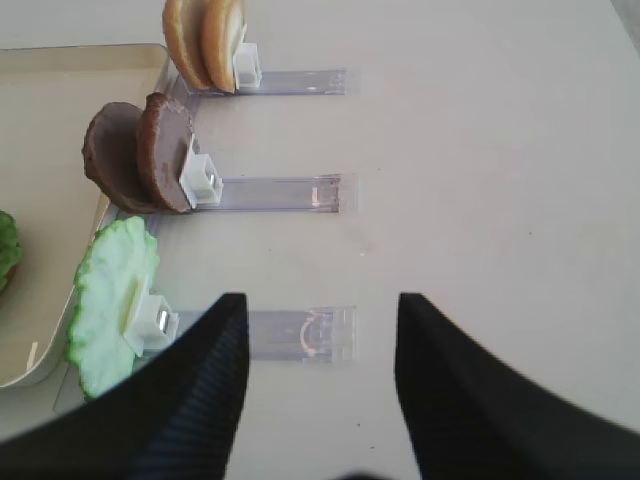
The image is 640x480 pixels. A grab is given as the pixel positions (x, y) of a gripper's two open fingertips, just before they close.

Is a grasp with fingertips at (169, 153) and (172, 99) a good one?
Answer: No

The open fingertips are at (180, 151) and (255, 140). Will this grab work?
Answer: No

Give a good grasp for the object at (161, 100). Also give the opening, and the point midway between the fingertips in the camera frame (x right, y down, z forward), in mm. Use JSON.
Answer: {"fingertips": [[124, 142], [204, 144]], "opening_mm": 62, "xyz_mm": [-118, -60, 364]}

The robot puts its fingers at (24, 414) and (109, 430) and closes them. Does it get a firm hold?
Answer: No

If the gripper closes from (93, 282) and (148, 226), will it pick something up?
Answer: No

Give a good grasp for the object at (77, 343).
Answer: [[81, 244], [164, 265]]

